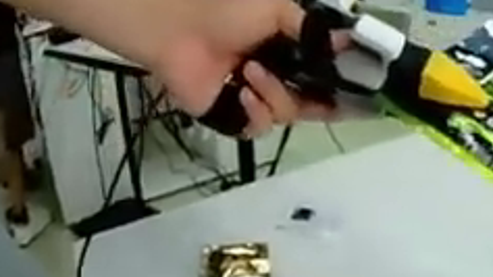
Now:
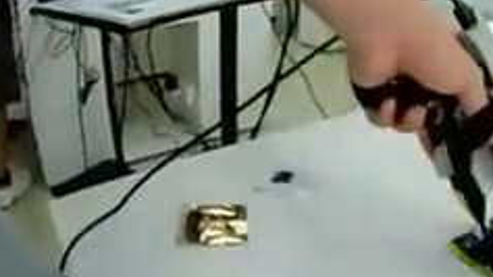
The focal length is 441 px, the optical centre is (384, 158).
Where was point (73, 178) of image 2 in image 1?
[93, 216]
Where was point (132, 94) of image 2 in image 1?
[148, 132]
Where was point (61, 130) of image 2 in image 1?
[78, 169]
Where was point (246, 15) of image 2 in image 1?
hidden
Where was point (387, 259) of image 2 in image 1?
out of view
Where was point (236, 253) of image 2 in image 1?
out of view
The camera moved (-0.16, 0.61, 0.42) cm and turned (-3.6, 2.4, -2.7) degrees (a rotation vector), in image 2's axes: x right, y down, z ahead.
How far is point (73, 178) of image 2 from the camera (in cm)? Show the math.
Match in image 1: (93, 216)
Lens distortion: too large to triangulate
Depth ~ 160.6 cm
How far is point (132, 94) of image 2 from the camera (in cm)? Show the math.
Match in image 1: (148, 132)
Lens distortion: too large to triangulate
Depth ~ 227.1 cm
